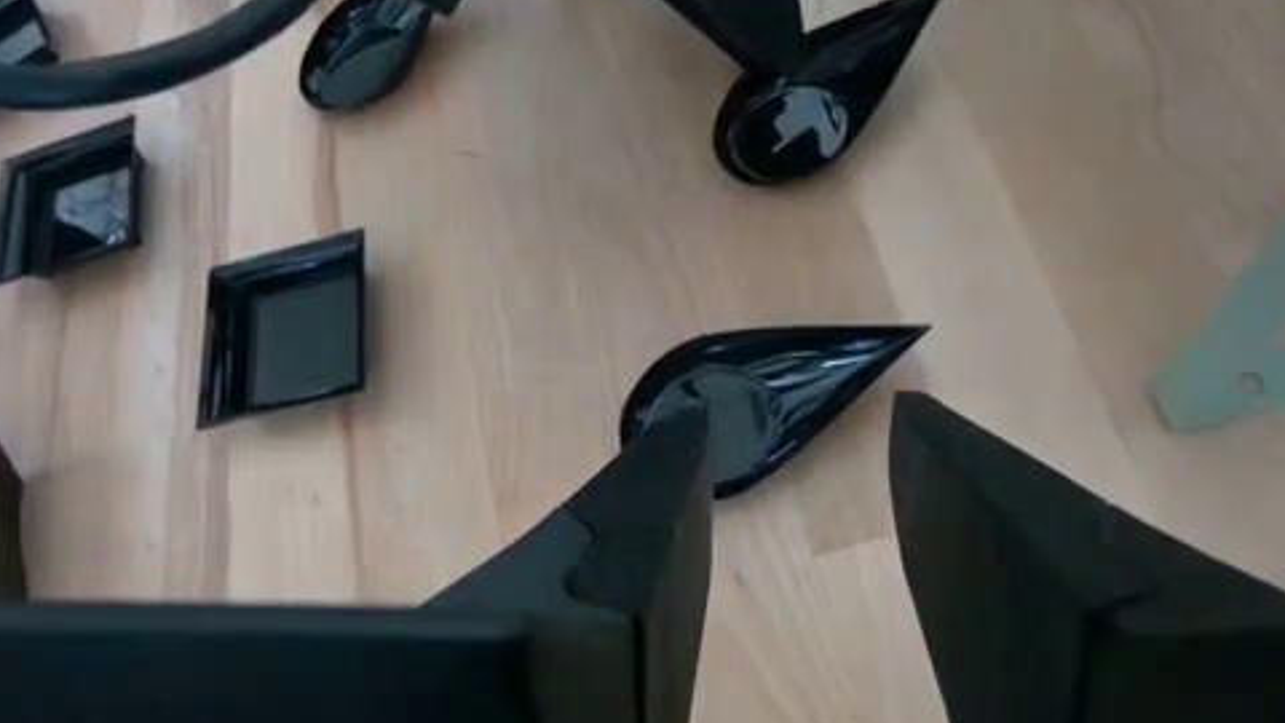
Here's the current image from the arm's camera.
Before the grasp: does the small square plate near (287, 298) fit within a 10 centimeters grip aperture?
Yes
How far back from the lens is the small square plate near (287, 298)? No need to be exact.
31 centimeters
